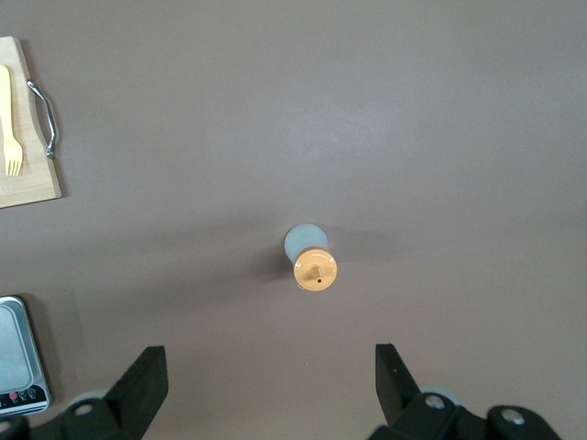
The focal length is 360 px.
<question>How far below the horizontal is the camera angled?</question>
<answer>82°</answer>
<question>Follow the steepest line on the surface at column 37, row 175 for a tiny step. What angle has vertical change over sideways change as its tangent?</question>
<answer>3°</answer>
